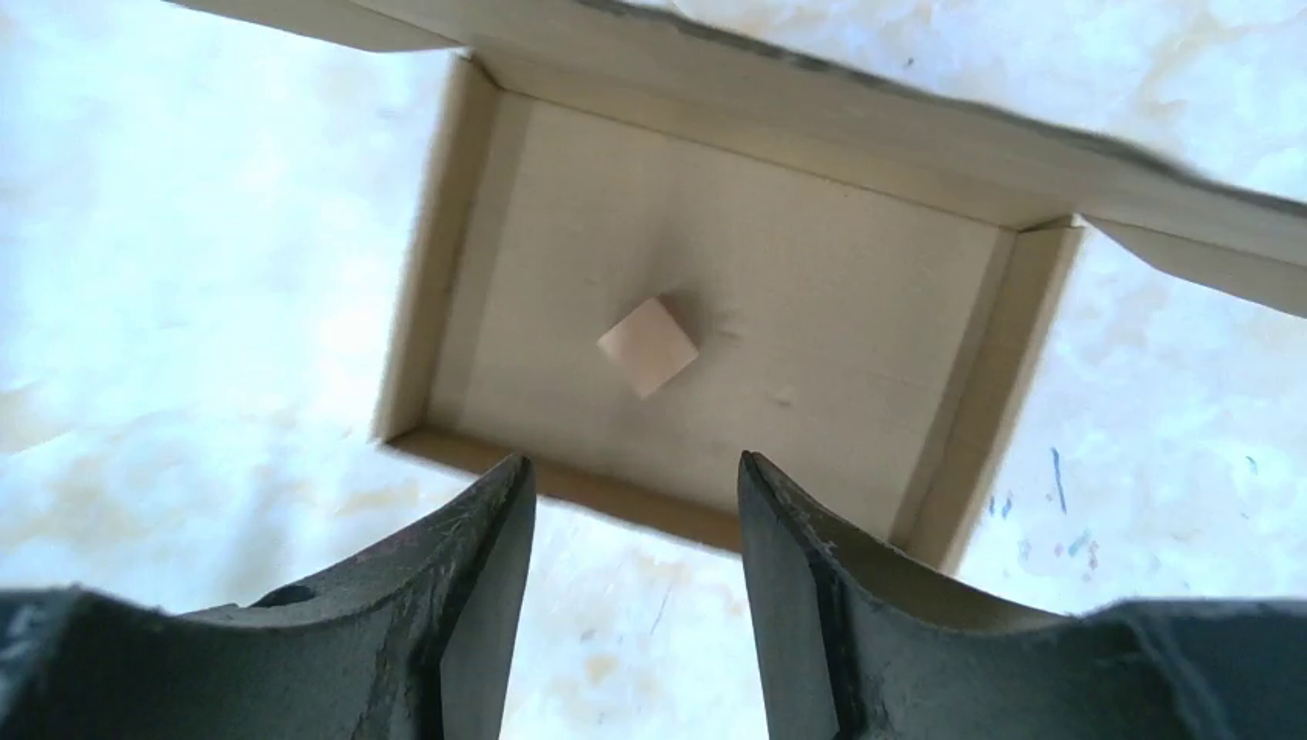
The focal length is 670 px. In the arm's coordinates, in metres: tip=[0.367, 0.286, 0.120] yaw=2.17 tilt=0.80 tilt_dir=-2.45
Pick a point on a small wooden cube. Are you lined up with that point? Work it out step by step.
Small wooden cube: pixel (646, 346)
Where the gripper would land if lowered vertically: (664, 408)
Error right in the picture ≈ -0.004 m
Error up in the picture ≈ 0.024 m
Picture right, in the arm's axes = (cos(yaw), sin(yaw)) = (cos(2.17), sin(2.17)) = (-0.564, 0.826)
Picture up, in the arm's axes = (-sin(yaw), cos(yaw)) = (-0.826, -0.564)
Move = error right × picture right + error up × picture up = -0.004 × (-0.564, 0.826) + 0.024 × (-0.826, -0.564) = (-0.018, -0.017) m
Goal = tip + move = (0.367, 0.286) + (-0.018, -0.017) = (0.349, 0.269) m
Distance to move = √((-0.018)² + (-0.017)²) = 0.025 m
Lined up (within 0.02 m)? 0.025 ≥ 0.02, so no
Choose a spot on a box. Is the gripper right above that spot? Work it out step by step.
Box: pixel (846, 216)
Where the gripper would land if lowered vertically: (664, 408)
Error right in the picture ≈ 0.064 m
Error up in the picture ≈ 0.070 m
Picture right, in the arm's axes = (cos(yaw), sin(yaw)) = (cos(2.17), sin(2.17)) = (-0.564, 0.826)
Picture up, in the arm's axes = (-sin(yaw), cos(yaw)) = (-0.826, -0.564)
Move = error right × picture right + error up × picture up = 0.064 × (-0.564, 0.826) + 0.070 × (-0.826, -0.564) = (-0.094, 0.013) m
Goal = tip + move = (0.367, 0.286) + (-0.094, 0.013) = (0.273, 0.299) m
Distance to move = √((-0.094)² + 0.013²) = 0.095 m
Lined up (within 0.02 m)? 0.095 ≥ 0.02, so no
